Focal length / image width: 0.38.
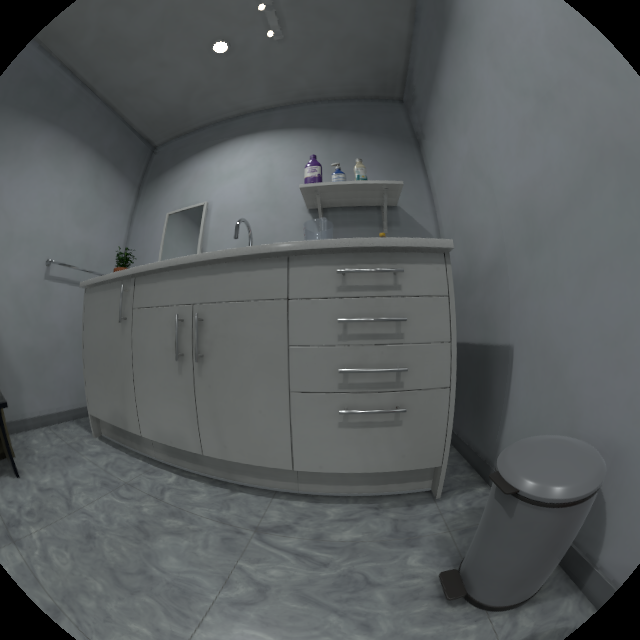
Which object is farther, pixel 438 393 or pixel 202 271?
pixel 202 271

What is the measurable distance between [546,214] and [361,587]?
1069 millimetres

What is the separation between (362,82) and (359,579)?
266.2cm

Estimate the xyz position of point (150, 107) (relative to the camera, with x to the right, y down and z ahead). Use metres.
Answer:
(-1.467, -1.840, 1.135)

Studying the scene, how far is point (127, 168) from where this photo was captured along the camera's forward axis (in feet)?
4.586

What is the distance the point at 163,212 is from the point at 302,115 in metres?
1.365

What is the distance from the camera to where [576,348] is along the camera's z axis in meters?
0.348

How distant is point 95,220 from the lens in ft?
3.942

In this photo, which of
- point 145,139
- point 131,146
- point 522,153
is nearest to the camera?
point 522,153

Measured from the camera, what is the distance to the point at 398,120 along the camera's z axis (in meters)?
1.354

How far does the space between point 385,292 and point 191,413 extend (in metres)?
0.811

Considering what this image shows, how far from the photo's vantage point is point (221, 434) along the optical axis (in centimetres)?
75.6

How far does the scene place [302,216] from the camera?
1.382 m

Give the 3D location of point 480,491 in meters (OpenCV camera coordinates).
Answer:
(0.607, 0.649, 0.610)

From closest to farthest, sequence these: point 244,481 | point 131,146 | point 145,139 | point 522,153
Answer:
point 522,153 → point 244,481 → point 131,146 → point 145,139

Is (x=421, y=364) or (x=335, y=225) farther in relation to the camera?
(x=335, y=225)

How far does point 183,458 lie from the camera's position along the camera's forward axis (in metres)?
0.839

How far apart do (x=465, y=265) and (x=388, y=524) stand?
1118mm

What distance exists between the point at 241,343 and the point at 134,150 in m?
2.341

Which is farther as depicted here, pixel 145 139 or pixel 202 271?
pixel 145 139

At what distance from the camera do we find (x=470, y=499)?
1.917ft

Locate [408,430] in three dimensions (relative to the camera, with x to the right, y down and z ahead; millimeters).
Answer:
(281, 351, 681)

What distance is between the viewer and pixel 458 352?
1110 mm
